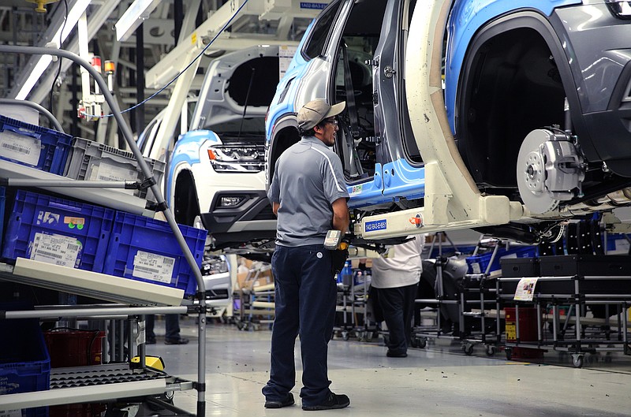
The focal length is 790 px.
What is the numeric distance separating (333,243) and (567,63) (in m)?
1.83

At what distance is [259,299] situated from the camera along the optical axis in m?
16.5

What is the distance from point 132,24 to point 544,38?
6.66 metres

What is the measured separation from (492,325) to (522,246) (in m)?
1.08

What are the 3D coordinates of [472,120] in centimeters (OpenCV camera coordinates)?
(84, -47, 421)

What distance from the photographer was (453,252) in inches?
440

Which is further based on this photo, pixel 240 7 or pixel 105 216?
pixel 240 7

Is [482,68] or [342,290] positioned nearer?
[482,68]

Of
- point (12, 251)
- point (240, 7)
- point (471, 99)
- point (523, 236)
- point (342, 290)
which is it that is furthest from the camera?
point (342, 290)

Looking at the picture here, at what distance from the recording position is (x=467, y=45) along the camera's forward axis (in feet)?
13.4

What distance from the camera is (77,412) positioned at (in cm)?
426

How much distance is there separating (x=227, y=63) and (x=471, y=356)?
4170 mm

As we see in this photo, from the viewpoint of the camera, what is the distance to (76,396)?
3.56 meters

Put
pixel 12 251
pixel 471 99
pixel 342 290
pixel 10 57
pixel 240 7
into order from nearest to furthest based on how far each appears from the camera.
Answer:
1. pixel 12 251
2. pixel 471 99
3. pixel 240 7
4. pixel 342 290
5. pixel 10 57

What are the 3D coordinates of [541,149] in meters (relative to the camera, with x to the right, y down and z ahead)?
(1.00, -0.26, 3.49)

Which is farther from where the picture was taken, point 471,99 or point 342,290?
point 342,290

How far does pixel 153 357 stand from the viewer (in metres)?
5.43

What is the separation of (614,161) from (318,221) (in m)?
2.00

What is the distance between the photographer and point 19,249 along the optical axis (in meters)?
3.51

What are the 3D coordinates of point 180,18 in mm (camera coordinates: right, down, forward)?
(-2149, -3020, 12547)

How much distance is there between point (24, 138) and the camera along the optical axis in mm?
3598

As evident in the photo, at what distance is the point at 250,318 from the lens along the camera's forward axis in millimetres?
15062

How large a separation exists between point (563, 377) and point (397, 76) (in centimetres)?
316
